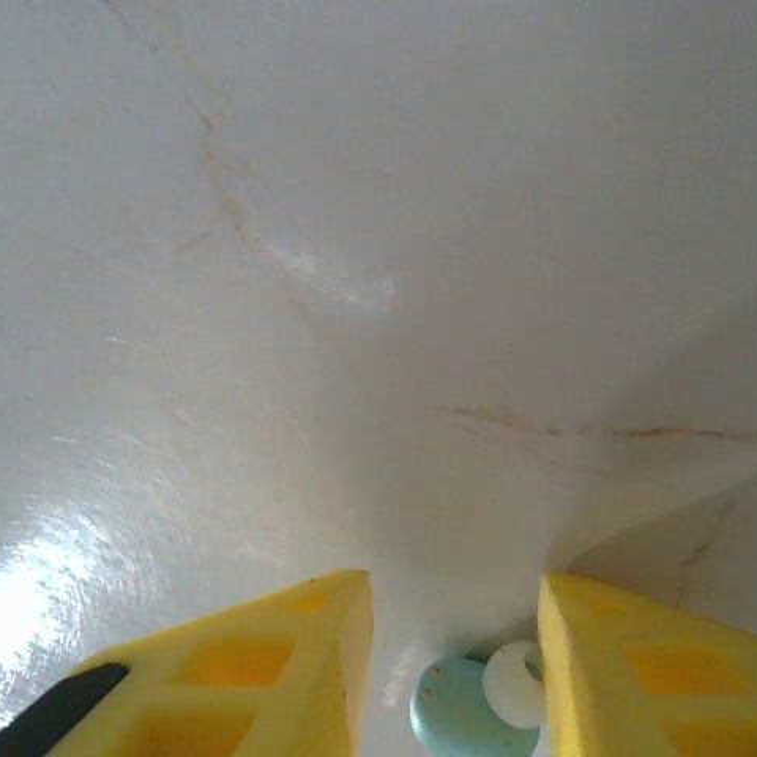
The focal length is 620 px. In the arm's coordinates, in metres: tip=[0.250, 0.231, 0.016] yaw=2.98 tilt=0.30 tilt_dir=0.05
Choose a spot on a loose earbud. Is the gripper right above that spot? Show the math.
Loose earbud: pixel (462, 707)
Where the gripper would land: (461, 583)
Gap right in the picture ~ 0.002 m
Gap up in the picture ~ -0.020 m
Picture right, in the arm's axes = (cos(yaw), sin(yaw)) = (cos(2.98), sin(2.98)) = (-0.987, 0.161)
Picture up, in the arm's axes = (-sin(yaw), cos(yaw)) = (-0.161, -0.987)
Move = gap right * picture right + gap up * picture up = 0.002 * (-0.987, 0.161) + (-0.020) * (-0.161, -0.987) = (0.001, 0.020) m
New position = tip + move = (0.250, 0.231) + (0.001, 0.020) = (0.251, 0.251) m
Distance to move = sqrt(0.001**2 + 0.020**2) = 0.02002 m
Lined up (within 0.02 m)? 0.02002 >= 0.02, so no
